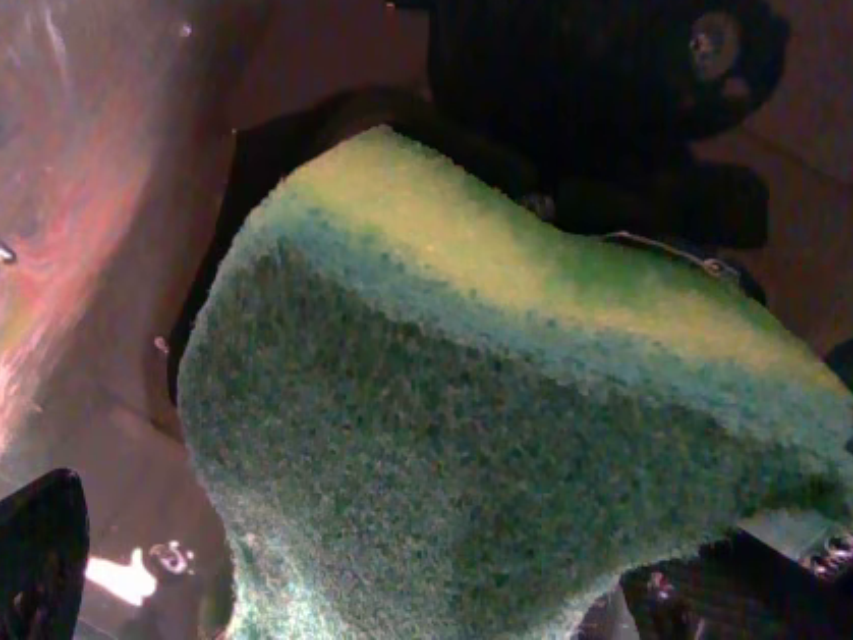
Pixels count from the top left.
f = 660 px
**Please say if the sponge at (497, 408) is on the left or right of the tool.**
right

